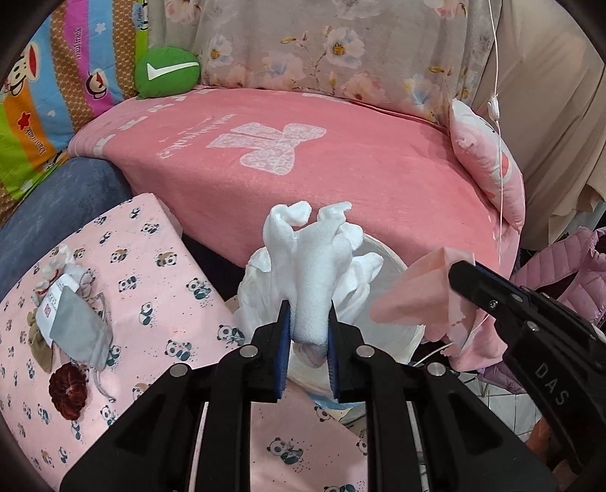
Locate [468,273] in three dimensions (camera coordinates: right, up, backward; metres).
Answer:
(0.090, -0.014, -0.108)

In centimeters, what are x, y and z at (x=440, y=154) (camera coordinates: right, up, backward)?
(39.3, 27.9, -57.3)

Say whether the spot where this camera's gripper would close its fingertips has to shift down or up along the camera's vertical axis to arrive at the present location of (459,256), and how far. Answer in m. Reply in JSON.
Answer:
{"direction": "up", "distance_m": 0.030}

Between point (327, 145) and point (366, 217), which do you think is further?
point (327, 145)

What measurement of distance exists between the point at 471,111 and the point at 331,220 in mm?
812

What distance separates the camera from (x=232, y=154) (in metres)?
0.419

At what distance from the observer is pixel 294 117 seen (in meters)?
0.600

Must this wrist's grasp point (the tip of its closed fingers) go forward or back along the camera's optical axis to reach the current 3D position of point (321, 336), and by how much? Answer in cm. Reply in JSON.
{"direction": "back", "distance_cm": 4.0}

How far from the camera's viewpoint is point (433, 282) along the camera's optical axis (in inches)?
5.28

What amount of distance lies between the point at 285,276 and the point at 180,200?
46.4cm

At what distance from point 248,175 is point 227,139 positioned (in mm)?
163

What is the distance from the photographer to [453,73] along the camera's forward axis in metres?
0.523

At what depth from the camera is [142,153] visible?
1.413 feet

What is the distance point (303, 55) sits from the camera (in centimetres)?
68.1

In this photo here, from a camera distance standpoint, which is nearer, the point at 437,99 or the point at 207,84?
the point at 437,99

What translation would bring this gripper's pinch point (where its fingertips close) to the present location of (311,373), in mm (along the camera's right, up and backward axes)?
(3, -98, -91)

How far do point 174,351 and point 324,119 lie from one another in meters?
0.660

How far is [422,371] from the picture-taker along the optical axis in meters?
0.058

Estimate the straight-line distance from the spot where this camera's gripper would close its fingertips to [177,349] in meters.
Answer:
0.197

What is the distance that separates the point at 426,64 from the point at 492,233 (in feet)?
2.103

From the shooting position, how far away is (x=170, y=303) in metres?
0.258

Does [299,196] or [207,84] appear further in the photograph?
[207,84]

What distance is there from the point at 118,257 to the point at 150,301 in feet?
0.383

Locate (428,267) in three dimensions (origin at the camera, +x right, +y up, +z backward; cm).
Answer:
(8.1, -1.3, -14.3)

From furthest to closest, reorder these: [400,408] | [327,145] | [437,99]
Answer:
[437,99] > [327,145] > [400,408]

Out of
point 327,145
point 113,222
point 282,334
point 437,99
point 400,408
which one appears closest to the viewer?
point 400,408

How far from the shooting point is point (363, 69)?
66.4 cm
